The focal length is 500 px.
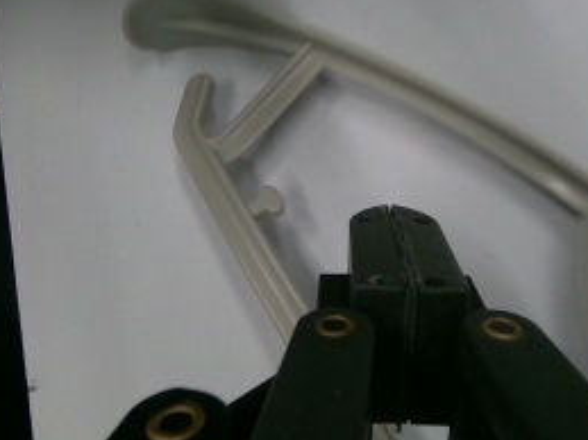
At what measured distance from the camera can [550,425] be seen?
48 millimetres

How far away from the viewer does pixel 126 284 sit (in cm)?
17.4

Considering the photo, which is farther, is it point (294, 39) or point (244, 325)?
point (294, 39)

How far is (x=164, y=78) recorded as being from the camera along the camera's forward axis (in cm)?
20.6

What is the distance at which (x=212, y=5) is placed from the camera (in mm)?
213

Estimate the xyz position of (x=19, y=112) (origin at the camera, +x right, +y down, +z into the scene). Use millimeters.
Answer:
(-115, -46, 217)

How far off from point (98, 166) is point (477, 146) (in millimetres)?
141

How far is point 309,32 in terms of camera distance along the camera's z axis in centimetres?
19.6

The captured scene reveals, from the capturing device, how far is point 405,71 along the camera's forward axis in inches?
7.05

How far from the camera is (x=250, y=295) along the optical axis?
0.162 metres

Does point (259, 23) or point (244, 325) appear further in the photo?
point (259, 23)

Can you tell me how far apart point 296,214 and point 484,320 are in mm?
107

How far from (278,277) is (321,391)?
10.6 cm

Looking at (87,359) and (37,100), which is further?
(37,100)

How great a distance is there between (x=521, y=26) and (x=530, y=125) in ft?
0.149

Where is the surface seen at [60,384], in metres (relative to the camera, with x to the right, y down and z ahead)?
(-0.074, 0.052, 0.165)

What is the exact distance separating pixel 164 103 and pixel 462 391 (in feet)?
0.552

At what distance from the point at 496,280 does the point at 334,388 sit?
0.350 ft

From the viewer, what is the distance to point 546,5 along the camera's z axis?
18.0 cm

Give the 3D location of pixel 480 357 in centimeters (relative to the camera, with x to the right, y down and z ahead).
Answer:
(2.3, 1.7, 6.0)

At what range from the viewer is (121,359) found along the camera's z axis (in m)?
0.163
